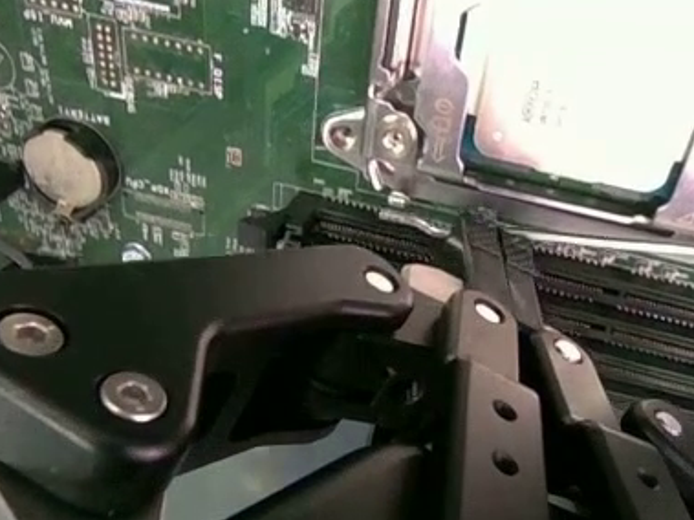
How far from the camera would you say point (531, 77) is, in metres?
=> Approx. 0.133 metres.
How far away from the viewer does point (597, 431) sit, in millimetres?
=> Approx. 95 millimetres.
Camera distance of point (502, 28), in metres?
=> Approx. 0.131 metres.
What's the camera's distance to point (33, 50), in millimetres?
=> Approx. 173 millimetres.
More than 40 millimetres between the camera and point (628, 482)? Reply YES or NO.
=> YES.
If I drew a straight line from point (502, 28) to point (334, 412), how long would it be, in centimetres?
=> Approx. 7.5 centimetres.
